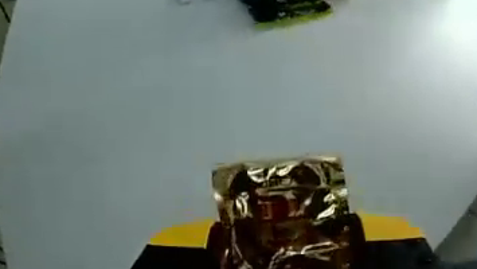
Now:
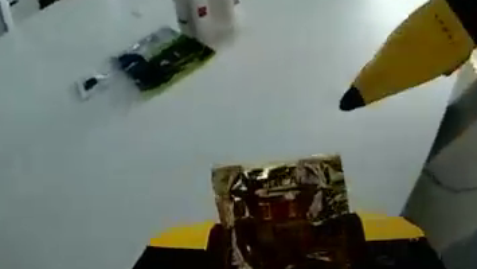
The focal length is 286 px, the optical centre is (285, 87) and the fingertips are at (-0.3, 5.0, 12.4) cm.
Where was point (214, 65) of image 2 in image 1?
[328, 22]
